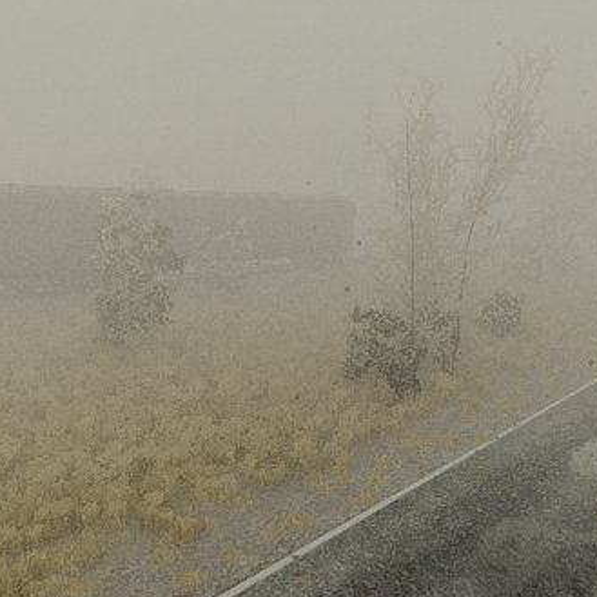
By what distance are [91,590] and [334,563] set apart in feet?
12.7

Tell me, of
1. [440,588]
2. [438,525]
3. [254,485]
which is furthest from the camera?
[254,485]

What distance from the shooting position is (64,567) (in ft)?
35.0

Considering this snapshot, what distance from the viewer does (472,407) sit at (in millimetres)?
18022

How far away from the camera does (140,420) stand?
54.9ft

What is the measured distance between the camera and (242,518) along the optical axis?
12217 millimetres

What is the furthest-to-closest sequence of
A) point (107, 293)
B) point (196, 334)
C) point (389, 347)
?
point (196, 334)
point (107, 293)
point (389, 347)

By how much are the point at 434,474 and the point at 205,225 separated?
21.8 metres

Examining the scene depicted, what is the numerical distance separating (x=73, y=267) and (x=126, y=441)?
14769mm

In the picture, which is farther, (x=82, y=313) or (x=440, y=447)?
(x=82, y=313)

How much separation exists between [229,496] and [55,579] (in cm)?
364

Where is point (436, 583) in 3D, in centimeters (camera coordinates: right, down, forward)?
(230, 458, 997)

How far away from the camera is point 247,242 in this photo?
1245 inches

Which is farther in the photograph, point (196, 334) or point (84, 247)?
point (84, 247)

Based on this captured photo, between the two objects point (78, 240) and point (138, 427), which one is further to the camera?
point (78, 240)

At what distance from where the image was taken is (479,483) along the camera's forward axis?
43.2ft

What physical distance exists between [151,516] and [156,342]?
11.6m

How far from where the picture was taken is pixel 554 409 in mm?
17605

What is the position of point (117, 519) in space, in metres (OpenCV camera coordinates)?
(-3.25, 3.97, 11.73)

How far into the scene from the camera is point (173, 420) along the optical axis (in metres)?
16.2

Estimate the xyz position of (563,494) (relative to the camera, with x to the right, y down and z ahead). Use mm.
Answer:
(5762, 4181, 12651)

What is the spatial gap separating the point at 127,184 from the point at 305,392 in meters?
28.8

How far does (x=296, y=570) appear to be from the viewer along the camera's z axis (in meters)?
10.4
